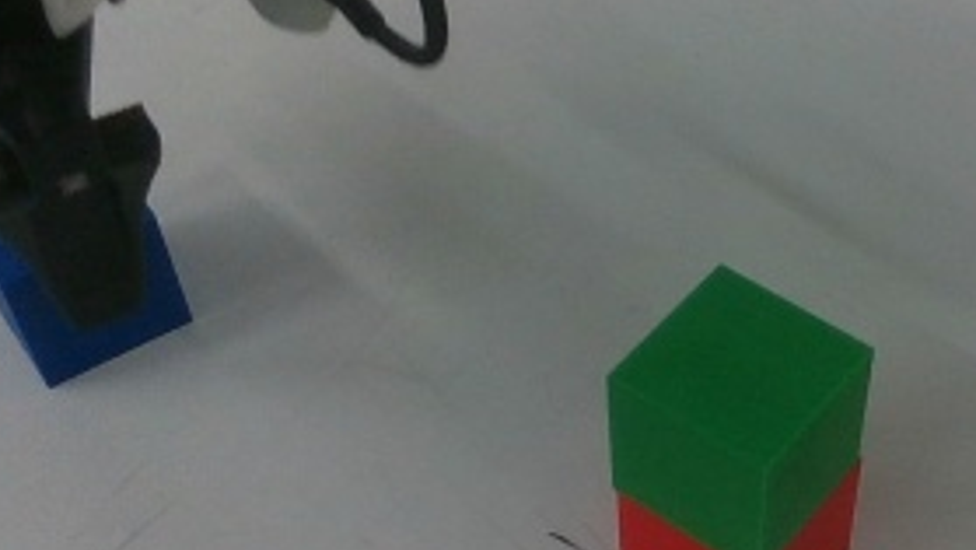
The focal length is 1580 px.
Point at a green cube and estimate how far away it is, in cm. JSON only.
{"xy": [739, 387], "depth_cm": 38.8}
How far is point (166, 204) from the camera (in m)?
0.570
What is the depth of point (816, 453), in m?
0.396
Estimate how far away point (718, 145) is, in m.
0.603
